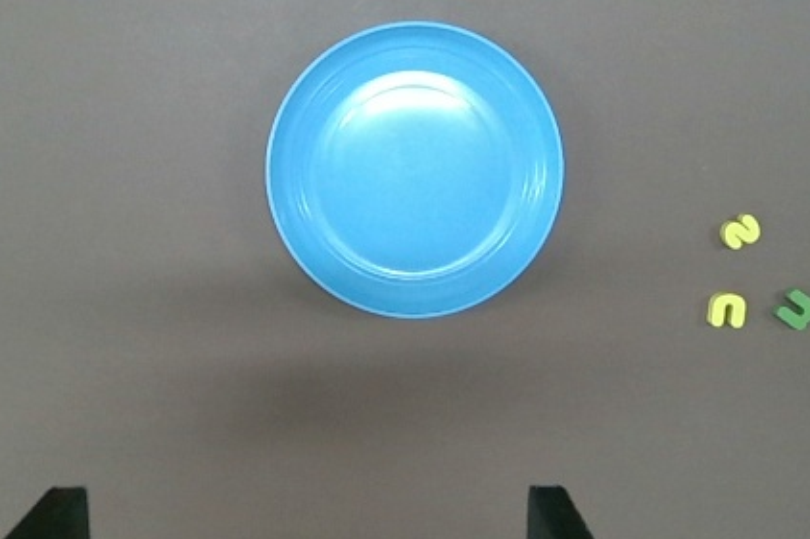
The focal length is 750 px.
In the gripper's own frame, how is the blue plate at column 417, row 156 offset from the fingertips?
0.051 meters to the right / 0.076 meters up / 0.353 meters forward
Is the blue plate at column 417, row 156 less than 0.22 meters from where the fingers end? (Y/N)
N
